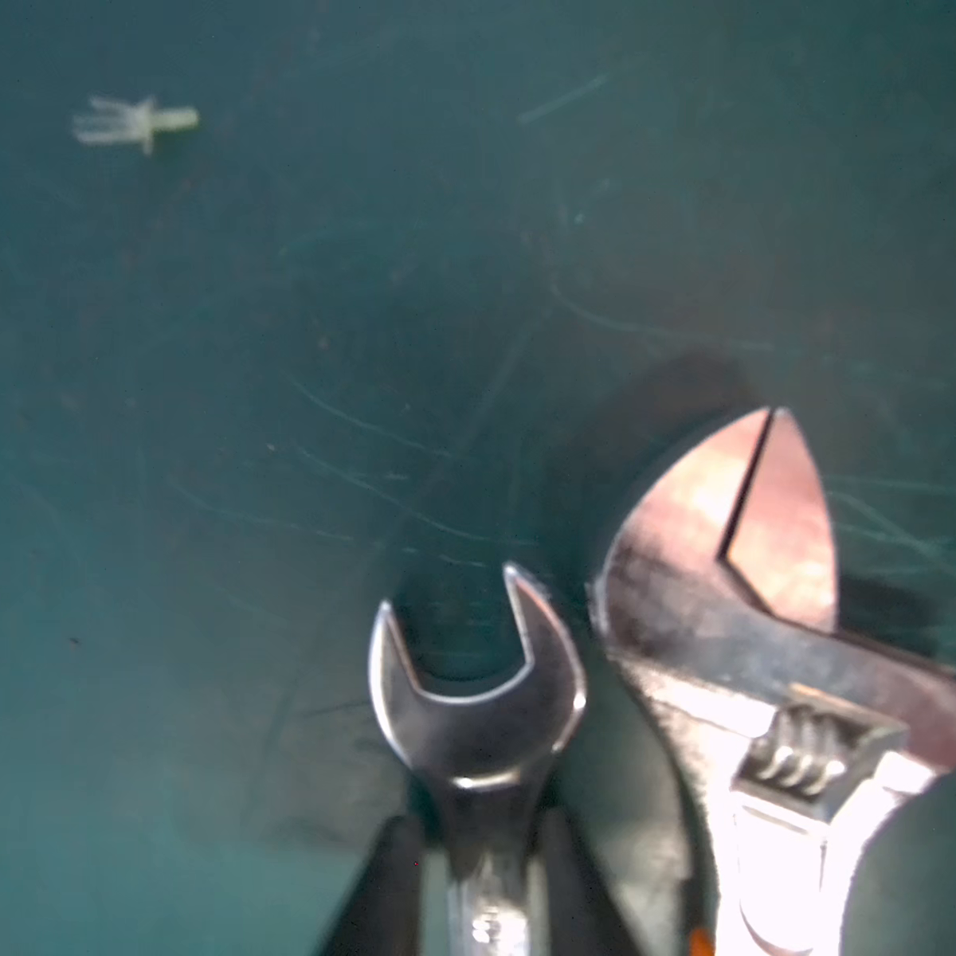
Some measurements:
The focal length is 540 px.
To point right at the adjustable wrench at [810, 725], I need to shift 4.6 cm to the right and 2.7 cm up.
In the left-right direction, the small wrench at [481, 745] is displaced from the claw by 0.1 cm to the left.
